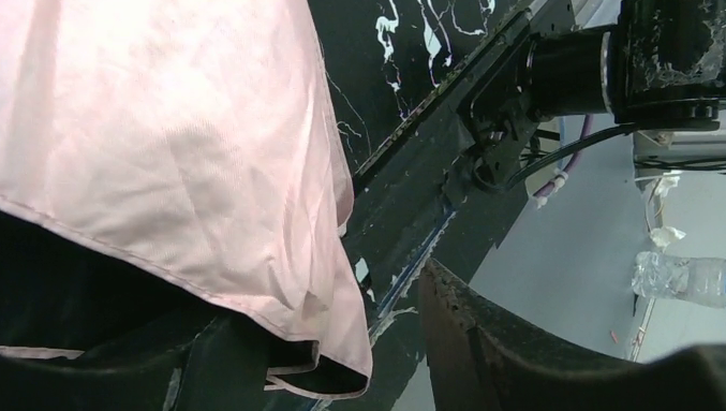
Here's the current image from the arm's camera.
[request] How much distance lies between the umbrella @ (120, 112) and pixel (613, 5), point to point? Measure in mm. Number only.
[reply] 564
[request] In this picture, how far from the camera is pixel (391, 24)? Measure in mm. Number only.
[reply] 255
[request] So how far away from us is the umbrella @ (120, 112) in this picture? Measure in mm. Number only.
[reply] 105
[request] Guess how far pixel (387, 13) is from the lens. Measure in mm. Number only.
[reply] 252
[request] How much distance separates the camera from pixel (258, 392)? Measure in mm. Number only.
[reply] 123
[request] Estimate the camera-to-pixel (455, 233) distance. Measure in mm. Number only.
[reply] 311
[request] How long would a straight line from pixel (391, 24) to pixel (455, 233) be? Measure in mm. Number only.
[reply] 138
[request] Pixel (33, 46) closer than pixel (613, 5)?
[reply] yes
